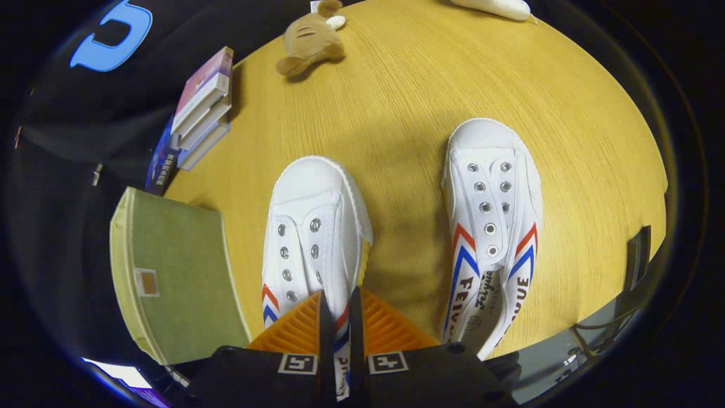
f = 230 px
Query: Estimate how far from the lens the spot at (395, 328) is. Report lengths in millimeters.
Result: 98 millimeters
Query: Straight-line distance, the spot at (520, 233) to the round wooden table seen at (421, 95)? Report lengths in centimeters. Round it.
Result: 22 centimeters
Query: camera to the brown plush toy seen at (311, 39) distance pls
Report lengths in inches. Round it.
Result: 11 inches
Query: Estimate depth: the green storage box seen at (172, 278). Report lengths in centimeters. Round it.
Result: 20 centimeters
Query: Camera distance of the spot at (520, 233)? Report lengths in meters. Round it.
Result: 0.15 meters
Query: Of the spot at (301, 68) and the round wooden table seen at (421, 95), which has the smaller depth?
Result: The round wooden table seen at (421, 95)
